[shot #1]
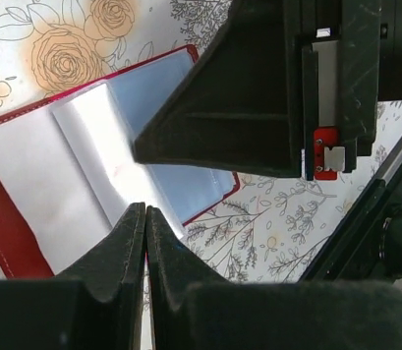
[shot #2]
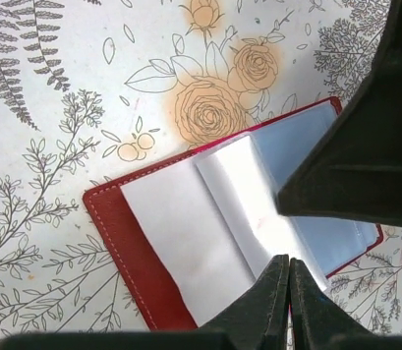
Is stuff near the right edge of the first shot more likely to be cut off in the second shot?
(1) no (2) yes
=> (2)
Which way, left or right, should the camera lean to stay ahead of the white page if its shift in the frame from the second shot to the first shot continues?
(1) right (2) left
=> (2)
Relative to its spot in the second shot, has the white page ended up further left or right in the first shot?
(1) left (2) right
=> (1)
